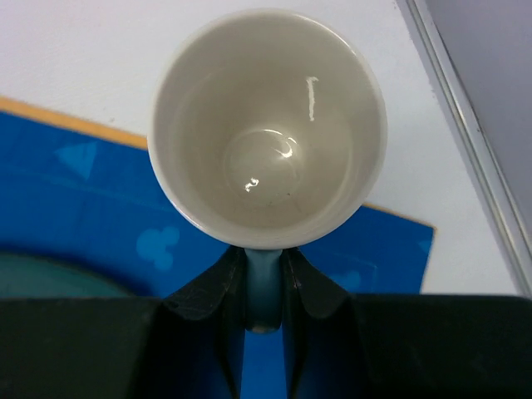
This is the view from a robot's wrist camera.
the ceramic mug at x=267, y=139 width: 7.7cm.
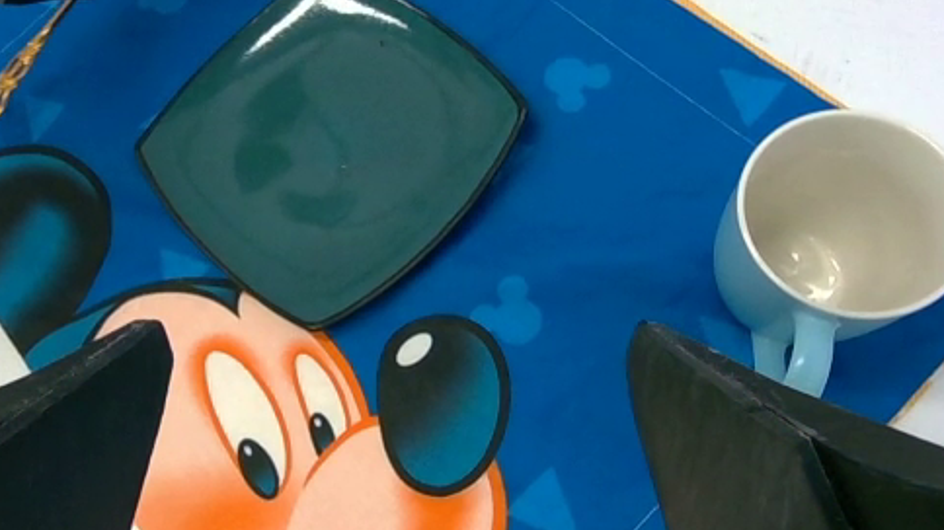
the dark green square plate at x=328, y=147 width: 18.3cm.
